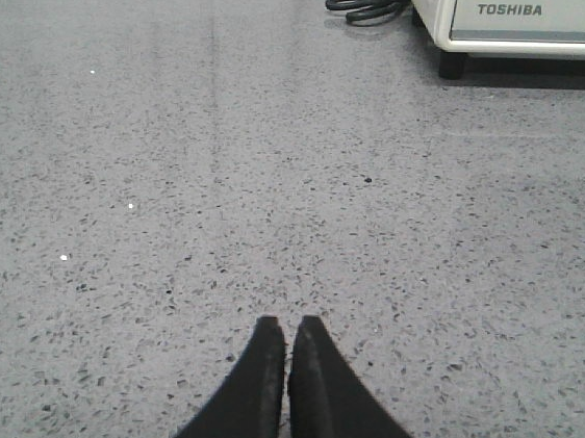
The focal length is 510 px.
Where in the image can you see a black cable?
(364, 3)

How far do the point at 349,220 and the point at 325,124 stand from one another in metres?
0.10

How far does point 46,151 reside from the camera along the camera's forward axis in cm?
28.5

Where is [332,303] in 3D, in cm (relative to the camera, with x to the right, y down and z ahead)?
(1.5, 3.1, 19.2)

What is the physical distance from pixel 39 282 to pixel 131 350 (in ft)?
0.18

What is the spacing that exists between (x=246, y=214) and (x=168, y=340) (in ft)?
0.25

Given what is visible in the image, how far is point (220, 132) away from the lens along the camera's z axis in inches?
12.03

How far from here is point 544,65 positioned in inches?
14.63

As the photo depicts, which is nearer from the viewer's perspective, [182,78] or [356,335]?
[356,335]

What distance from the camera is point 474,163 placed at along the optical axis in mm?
276

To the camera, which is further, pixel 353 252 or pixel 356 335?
pixel 353 252

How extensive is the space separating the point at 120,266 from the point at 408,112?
0.680ft

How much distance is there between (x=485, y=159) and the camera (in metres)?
0.28

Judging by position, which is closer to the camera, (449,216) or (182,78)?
(449,216)

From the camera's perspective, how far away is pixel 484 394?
0.526 feet

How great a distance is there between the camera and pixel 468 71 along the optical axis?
38.3 centimetres

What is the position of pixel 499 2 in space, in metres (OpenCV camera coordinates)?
(0.132, -0.139, 0.329)

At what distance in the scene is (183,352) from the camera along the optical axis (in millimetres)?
173
